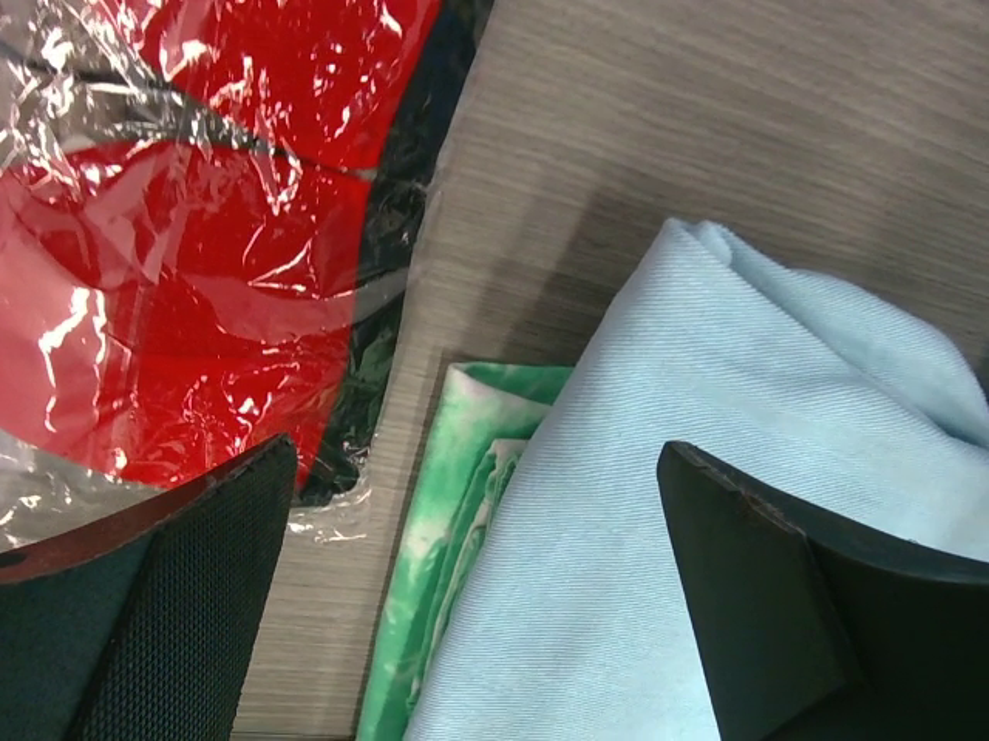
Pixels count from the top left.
Q: The green garment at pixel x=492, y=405 closer than 100 millimeters to the fingertips?
A: Yes.
